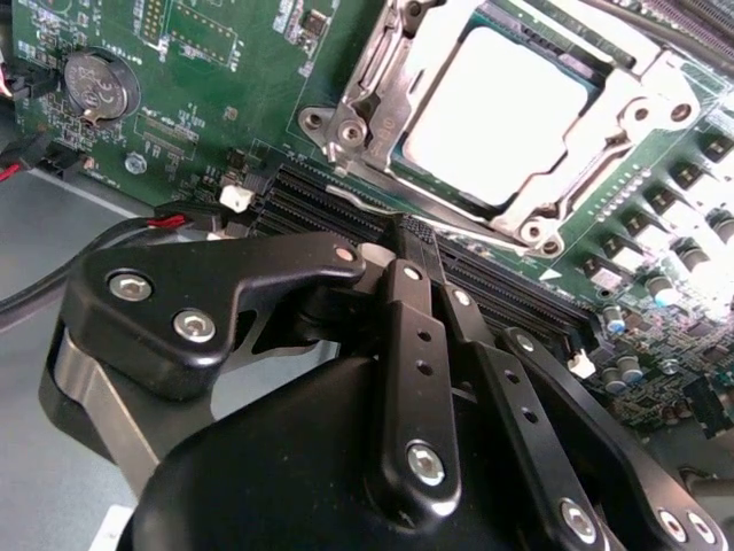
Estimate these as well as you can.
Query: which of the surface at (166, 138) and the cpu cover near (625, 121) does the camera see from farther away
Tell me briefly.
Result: The surface at (166, 138), by depth.
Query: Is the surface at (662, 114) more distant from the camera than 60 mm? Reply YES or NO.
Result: YES
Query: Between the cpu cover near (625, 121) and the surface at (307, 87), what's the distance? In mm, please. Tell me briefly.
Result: It's about 94 mm.
